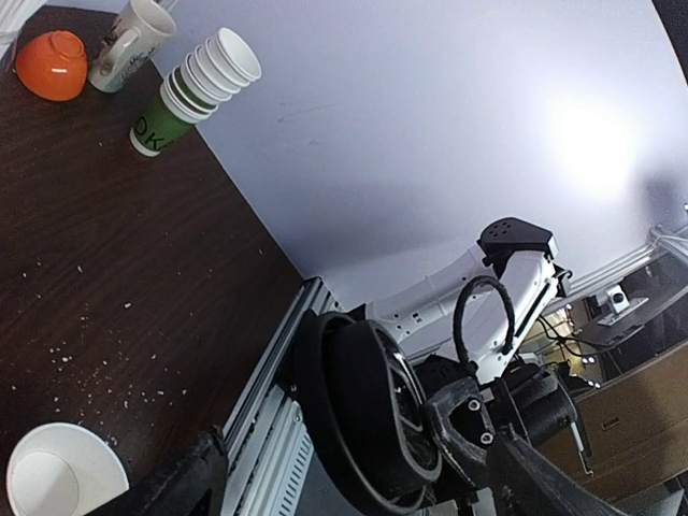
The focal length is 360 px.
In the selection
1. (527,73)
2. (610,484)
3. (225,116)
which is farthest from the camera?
(610,484)

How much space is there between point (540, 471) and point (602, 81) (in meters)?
0.731

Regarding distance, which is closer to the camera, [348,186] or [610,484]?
[348,186]

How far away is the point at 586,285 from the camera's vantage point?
672 mm

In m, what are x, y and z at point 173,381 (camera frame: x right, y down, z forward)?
(-0.204, 0.127, 0.359)

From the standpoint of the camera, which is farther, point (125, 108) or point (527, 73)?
point (527, 73)

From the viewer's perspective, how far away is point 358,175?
26.60 inches

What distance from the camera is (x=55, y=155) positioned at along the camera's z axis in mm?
317

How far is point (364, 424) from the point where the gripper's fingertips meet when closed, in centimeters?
1.4

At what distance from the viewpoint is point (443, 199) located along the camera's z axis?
66.8 cm

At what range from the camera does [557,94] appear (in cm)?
54.0

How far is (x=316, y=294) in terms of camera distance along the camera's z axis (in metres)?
0.741

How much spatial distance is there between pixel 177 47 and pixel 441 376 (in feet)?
2.558

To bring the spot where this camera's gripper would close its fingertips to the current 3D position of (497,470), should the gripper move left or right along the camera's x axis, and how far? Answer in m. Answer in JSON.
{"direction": "right", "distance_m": 0.038}

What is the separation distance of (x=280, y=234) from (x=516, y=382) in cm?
58.1

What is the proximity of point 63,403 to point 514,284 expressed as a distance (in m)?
0.481

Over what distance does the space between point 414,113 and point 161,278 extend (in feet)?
1.636

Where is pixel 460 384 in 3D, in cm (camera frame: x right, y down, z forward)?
(5.8, 6.3, 18.6)

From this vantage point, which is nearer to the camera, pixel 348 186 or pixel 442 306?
pixel 442 306

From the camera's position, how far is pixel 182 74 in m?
0.387

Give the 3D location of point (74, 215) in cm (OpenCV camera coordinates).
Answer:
(-31.8, -6.0, 32.4)

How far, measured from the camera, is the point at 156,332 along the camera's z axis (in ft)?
1.212

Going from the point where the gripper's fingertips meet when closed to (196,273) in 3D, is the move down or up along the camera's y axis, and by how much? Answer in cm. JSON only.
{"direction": "up", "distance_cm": 4.5}

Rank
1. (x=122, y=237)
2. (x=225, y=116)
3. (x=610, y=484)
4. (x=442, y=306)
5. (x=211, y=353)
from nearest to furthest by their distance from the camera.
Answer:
(x=122, y=237) < (x=211, y=353) < (x=442, y=306) < (x=225, y=116) < (x=610, y=484)

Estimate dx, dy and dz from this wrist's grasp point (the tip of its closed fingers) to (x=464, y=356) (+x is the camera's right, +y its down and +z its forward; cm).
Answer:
(10.6, 3.3, 23.8)

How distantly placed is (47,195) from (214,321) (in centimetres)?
27.2

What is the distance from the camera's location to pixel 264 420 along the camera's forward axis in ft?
1.484
